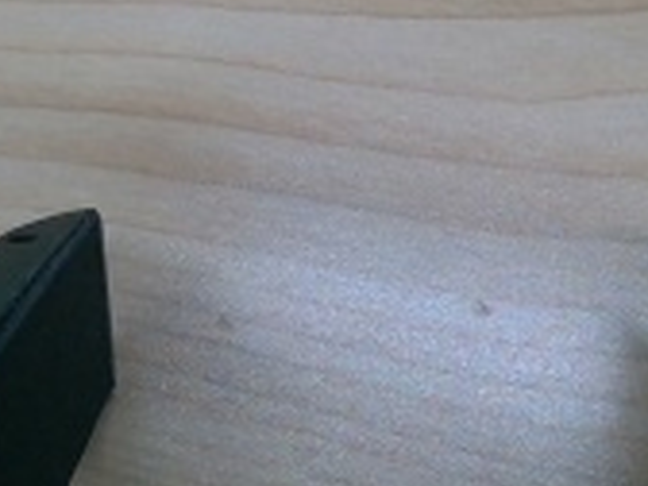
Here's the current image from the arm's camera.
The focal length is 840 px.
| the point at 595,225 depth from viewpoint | 11.2 cm. |
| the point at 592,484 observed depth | 9.6 cm. |
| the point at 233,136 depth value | 11.9 cm. |
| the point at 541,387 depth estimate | 10.1 cm. |
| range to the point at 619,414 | 10.0 cm. |
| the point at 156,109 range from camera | 12.1 cm. |
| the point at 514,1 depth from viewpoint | 13.0 cm. |
